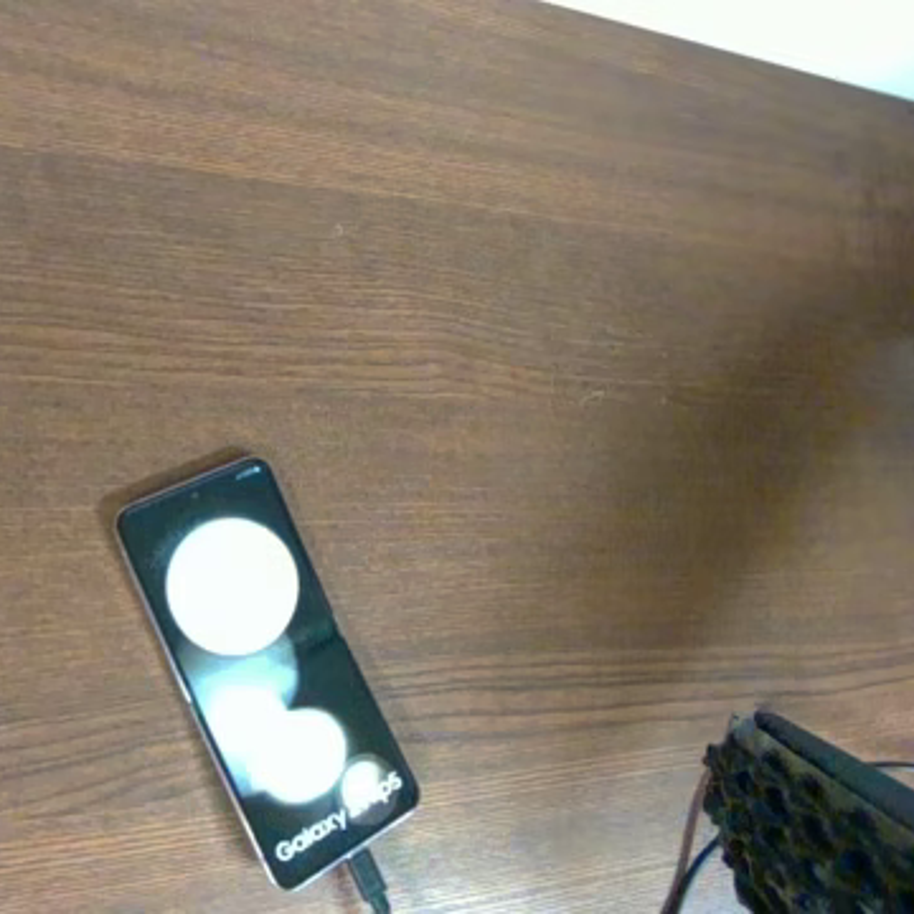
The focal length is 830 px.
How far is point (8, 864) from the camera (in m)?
0.299
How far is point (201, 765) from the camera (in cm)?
33.2
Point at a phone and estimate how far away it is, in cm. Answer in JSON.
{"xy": [311, 762], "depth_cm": 33.6}
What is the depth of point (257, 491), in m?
0.356
